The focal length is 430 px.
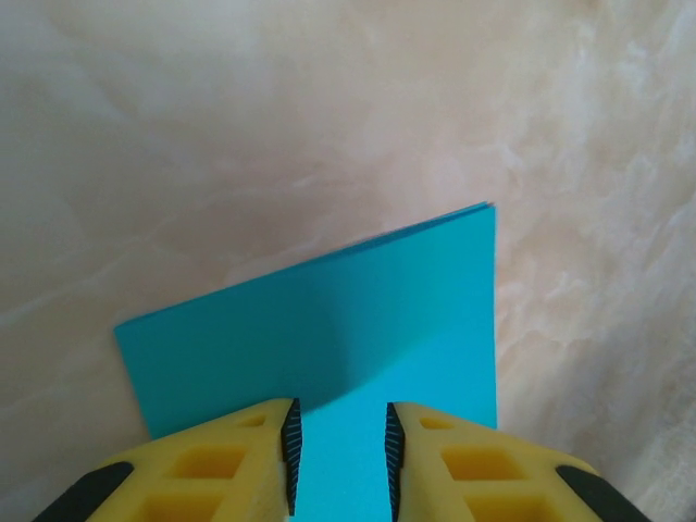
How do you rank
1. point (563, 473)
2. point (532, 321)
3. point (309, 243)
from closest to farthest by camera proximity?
point (563, 473) → point (309, 243) → point (532, 321)

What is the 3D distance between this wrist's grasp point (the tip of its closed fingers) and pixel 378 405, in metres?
0.018

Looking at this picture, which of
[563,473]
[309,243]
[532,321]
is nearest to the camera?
[563,473]

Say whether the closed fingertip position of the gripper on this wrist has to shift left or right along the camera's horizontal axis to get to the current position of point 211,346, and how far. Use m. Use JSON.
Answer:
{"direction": "left", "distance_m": 0.025}

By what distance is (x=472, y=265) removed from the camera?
0.385ft

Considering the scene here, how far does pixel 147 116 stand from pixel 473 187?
0.079 meters

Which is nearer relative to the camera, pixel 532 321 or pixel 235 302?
pixel 235 302

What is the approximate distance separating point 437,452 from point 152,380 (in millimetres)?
51

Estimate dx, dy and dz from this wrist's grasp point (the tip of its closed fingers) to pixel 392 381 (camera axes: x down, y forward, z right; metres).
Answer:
(-0.004, 0.016, 0.012)

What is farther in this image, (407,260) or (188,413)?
(407,260)

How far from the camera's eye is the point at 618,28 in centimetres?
13.2

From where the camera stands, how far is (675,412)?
0.254m

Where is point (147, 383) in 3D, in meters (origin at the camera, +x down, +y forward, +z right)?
(0.021, 0.076, -0.035)

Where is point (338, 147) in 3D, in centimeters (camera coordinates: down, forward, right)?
(-2.4, 8.7, 0.0)

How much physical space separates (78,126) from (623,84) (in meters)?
0.159

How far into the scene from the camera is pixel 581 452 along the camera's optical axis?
19.0 centimetres

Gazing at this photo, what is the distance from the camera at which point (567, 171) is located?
0.134m

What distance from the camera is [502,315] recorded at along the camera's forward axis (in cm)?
13.2

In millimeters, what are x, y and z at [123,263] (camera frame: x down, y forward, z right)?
(0, 70, -36)

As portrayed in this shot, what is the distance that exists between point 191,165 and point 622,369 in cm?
20.8

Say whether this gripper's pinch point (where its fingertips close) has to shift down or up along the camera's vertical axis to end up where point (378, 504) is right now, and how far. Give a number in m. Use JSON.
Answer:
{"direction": "down", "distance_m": 0.033}

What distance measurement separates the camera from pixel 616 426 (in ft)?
0.676

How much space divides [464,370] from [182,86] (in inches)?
4.10

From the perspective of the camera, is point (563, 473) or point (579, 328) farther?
point (579, 328)

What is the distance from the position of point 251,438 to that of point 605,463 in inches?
8.33

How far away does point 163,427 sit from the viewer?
79mm

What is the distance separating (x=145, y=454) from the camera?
0.067 m
